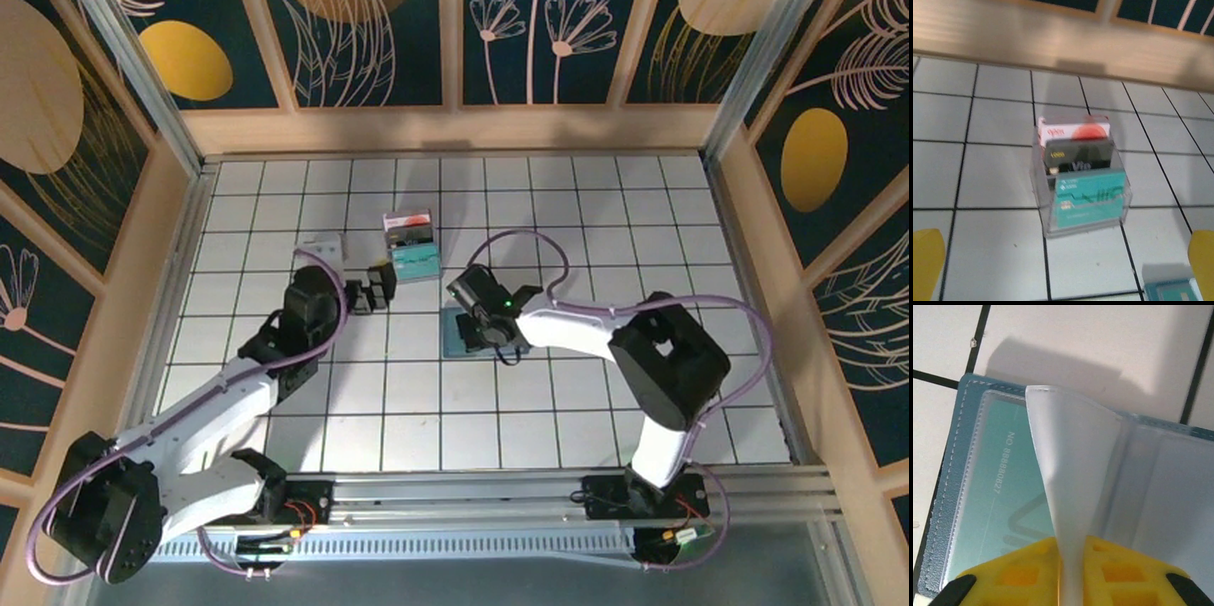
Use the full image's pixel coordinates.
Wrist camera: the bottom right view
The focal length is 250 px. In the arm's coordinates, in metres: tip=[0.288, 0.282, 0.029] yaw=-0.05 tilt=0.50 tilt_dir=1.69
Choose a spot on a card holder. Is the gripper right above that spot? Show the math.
Card holder: at (957, 443)
Spot straight below the gripper: (1069, 549)
Offset right in the image ≈ -0.049 m
Offset up in the image ≈ 0.042 m
Image right, in the arm's axes = (cos(yaw), sin(yaw)) = (cos(-0.05), sin(-0.05)) = (0.999, -0.050)
Image up, in the arm's axes = (-sin(yaw), cos(yaw)) = (0.050, 0.999)
Move = offset right · image right + offset up · image up = -0.049 · (0.999, -0.050) + 0.042 · (0.050, 0.999) = (-0.047, 0.044) m
Goal = tip + move = (0.288, 0.282) + (-0.047, 0.044) = (0.241, 0.326) m
Length of the move = √((-0.047)² + 0.044²) = 0.064 m
Lined up (within 0.02 m)? 0.064 ≥ 0.02, so no
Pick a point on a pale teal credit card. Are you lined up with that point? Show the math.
Pale teal credit card: at (995, 487)
Spot straight below the gripper: (1069, 549)
Offset right in the image ≈ -0.031 m
Offset up in the image ≈ 0.022 m
Image right, in the arm's axes = (cos(yaw), sin(yaw)) = (cos(-0.05), sin(-0.05)) = (0.999, -0.050)
Image up, in the arm's axes = (-sin(yaw), cos(yaw)) = (0.050, 0.999)
Move = offset right · image right + offset up · image up = -0.031 · (0.999, -0.050) + 0.022 · (0.050, 0.999) = (-0.030, 0.024) m
Goal = tip + move = (0.288, 0.282) + (-0.030, 0.024) = (0.258, 0.306) m
Length of the move = √((-0.030)² + 0.024²) = 0.038 m
Lined up (within 0.02 m)? 0.038 ≥ 0.02, so no
